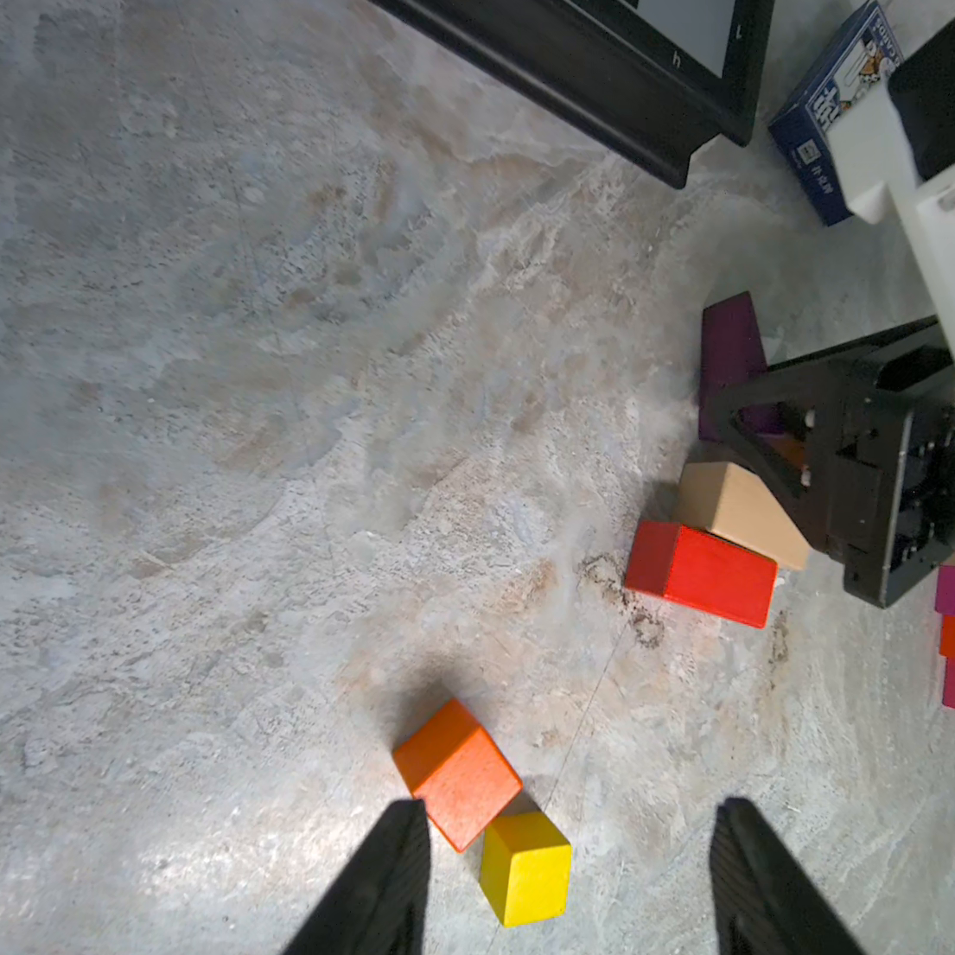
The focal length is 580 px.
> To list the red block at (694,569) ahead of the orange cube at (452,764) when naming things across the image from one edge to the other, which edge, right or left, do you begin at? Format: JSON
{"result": "right"}
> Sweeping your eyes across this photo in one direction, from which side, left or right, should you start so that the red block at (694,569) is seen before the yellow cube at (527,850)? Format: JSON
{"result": "right"}
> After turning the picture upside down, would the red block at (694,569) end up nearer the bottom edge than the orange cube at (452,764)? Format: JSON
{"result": "yes"}
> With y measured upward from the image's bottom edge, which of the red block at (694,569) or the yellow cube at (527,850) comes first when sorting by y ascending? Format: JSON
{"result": "the yellow cube"}
